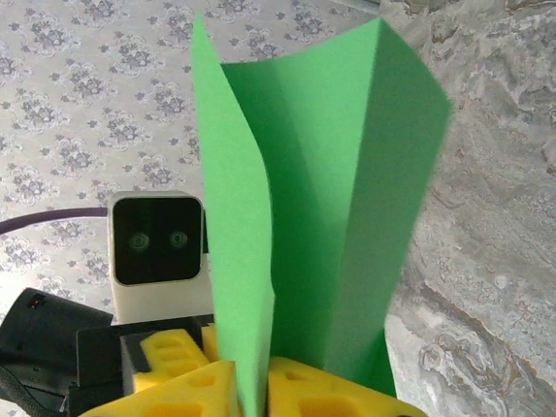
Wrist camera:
the pointed green paper plane vertical alignment error from the gripper's centerline, hand camera (cm; count up as positive)	+5
